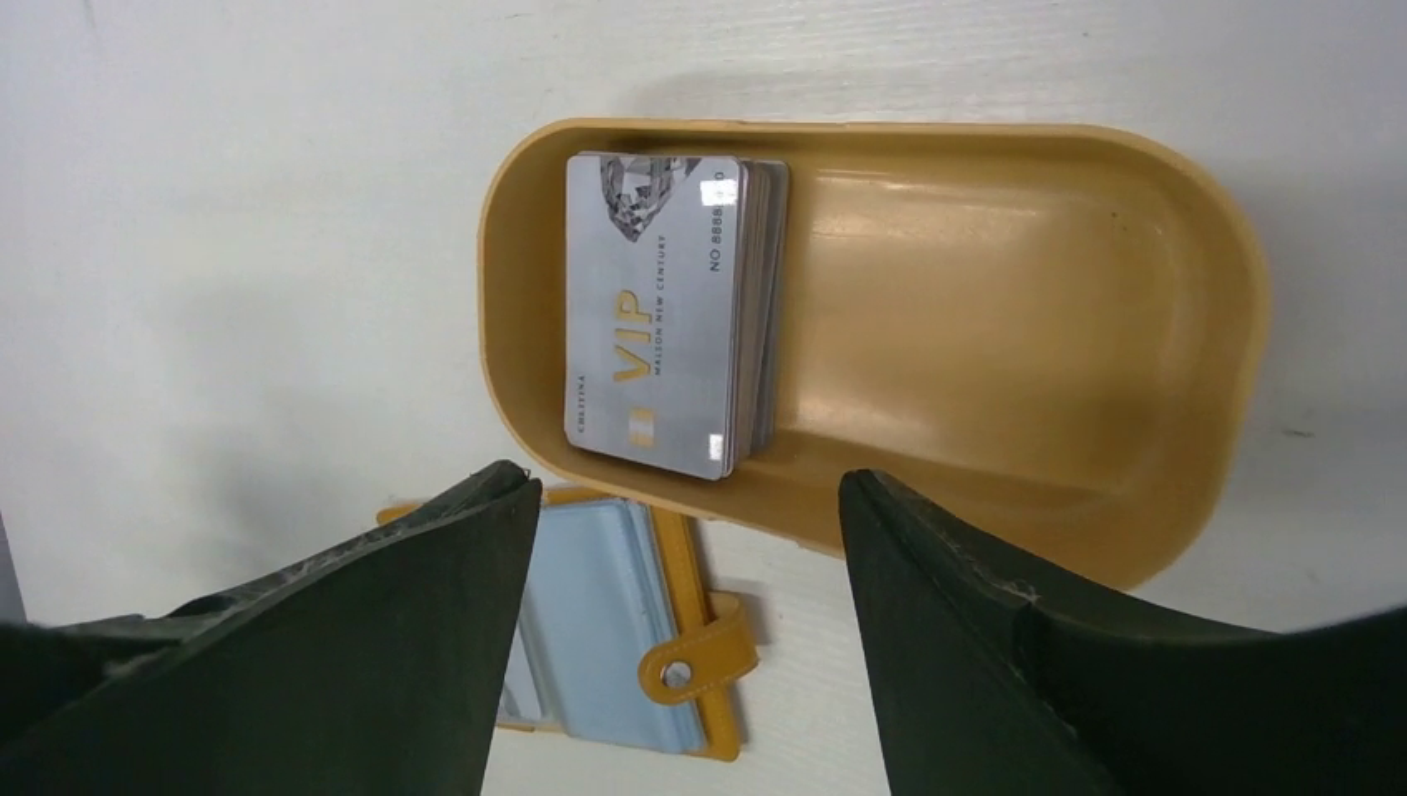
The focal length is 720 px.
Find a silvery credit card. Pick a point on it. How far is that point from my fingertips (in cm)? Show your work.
Where the fingertips would meet: pixel (686, 483), depth ~ 14.9 cm
Silvery credit card: pixel (652, 206), depth ~ 19.1 cm
Ahead = object depth - fingertip depth = 19.1 - 14.9 = 4.2 cm
Right of the fingertips ~ -1.0 cm
Down from the fingertips ~ -6.9 cm
Total distance = sqrt(ahead**2 + right**2 + down**2) = sqrt(4.2**2 + (-1.0)**2 + (-6.9)**2) = 8.1 cm
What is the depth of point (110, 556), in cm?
47.1
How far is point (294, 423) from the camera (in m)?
0.342
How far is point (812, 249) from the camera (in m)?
0.205
